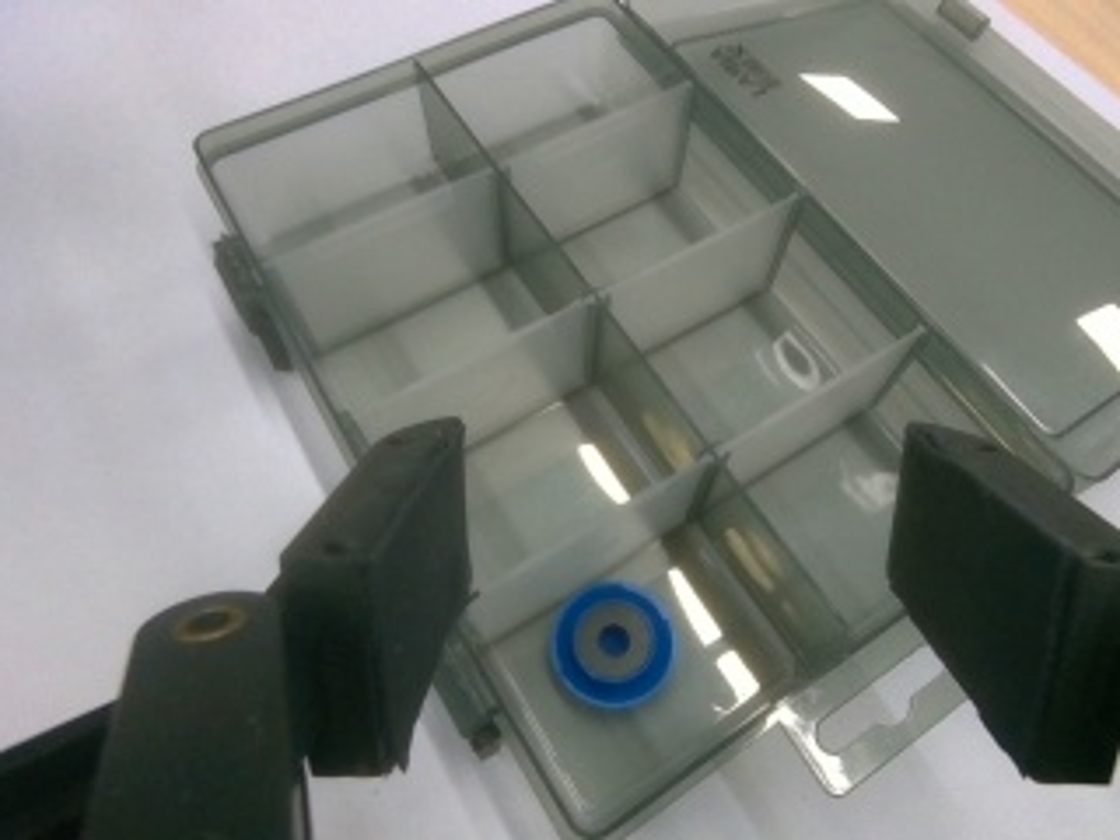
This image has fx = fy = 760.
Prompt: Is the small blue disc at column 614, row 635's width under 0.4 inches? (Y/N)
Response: N

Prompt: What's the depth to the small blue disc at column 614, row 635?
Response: 7.1 inches

